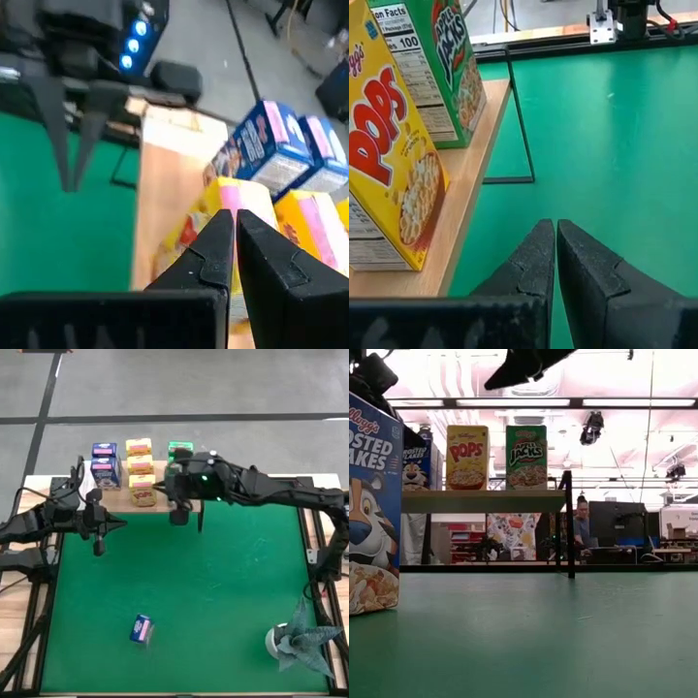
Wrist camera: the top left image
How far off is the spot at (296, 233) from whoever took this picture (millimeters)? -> 219 millimeters.
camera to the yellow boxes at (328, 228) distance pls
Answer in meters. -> 0.210 meters.
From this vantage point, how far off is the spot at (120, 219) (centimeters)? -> 47.2 centimeters.
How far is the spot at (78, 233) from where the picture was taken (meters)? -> 0.435 meters.
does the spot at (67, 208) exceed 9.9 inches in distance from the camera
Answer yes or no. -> Yes.
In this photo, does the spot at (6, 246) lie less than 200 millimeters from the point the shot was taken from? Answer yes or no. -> No.
